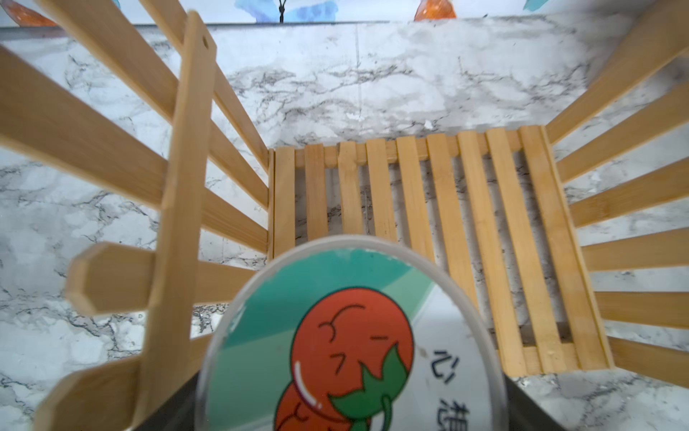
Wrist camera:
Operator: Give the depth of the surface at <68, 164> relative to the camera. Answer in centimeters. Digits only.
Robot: 6.8
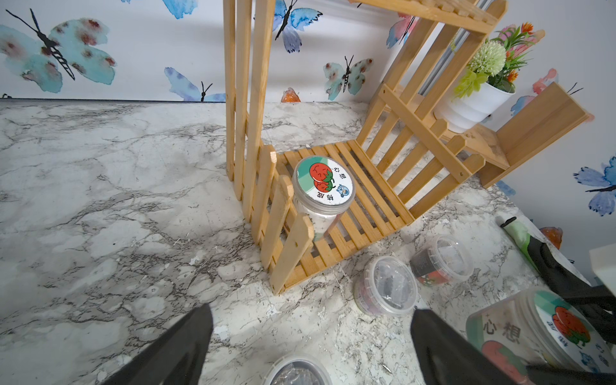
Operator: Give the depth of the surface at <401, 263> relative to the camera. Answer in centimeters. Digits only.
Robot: 29.0
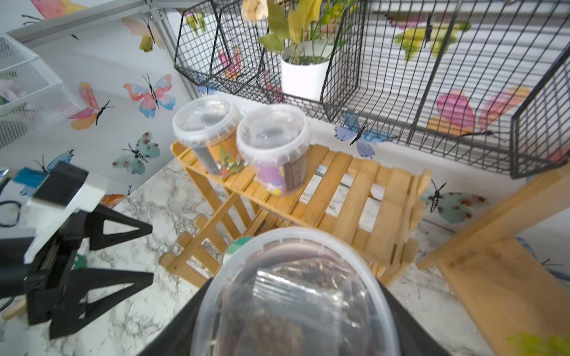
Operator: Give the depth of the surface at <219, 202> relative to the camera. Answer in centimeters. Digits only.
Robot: 37.4
